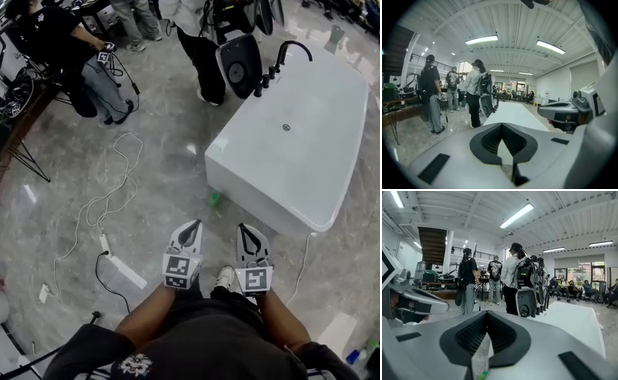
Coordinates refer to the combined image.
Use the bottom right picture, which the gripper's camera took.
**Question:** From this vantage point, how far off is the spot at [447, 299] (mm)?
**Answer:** 2404 millimetres

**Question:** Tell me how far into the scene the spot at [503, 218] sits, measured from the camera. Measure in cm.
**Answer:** 196.8 centimetres

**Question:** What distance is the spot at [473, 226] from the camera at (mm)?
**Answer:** 2315 millimetres

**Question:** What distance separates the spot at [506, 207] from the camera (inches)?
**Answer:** 57.9 inches

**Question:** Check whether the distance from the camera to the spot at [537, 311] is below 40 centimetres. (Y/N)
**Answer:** N

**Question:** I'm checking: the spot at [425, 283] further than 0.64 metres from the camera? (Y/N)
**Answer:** Y

